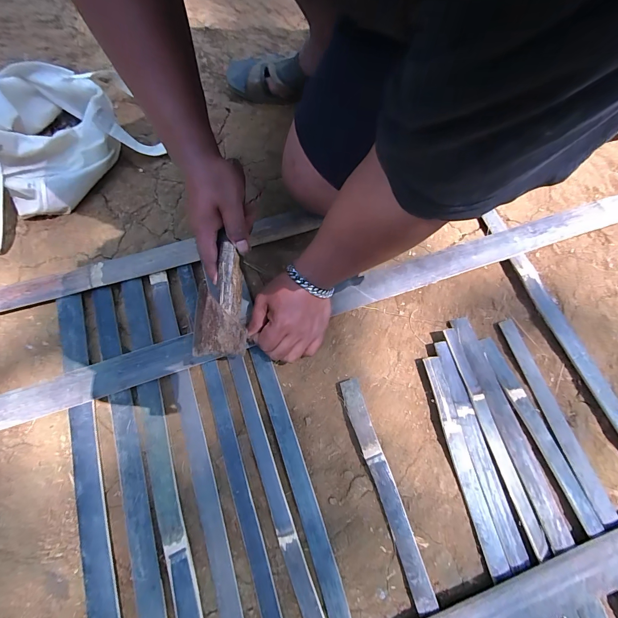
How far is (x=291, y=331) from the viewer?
39.8 centimetres

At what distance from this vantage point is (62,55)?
660 mm

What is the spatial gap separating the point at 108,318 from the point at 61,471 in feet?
0.663

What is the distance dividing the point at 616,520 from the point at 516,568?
0.461 feet

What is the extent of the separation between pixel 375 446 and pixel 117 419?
1.098 ft

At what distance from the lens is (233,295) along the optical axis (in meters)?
0.374

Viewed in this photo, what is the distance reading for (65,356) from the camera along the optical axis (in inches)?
17.16

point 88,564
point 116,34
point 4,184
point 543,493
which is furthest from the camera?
point 4,184

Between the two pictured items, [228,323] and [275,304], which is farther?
[275,304]

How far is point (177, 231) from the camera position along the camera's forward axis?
52.5cm

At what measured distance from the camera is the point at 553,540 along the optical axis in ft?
1.234

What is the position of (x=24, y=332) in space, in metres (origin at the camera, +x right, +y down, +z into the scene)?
(-0.413, 0.034, 0.458)

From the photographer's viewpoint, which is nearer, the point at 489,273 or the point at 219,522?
the point at 219,522

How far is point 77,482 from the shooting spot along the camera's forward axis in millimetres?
381

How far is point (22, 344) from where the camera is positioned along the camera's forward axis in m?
0.454

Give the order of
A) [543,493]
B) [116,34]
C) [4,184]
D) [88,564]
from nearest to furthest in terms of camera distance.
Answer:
[116,34], [88,564], [543,493], [4,184]

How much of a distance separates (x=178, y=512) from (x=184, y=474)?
4.0 cm

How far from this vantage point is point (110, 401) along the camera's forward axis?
0.414 meters

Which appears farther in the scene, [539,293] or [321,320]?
[539,293]

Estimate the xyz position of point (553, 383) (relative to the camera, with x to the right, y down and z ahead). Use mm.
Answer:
(354, 108, 457)

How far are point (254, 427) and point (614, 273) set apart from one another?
61.4 cm

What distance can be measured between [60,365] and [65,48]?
26.86 inches

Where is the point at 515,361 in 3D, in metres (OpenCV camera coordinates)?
(0.305, 0.078, 0.468)
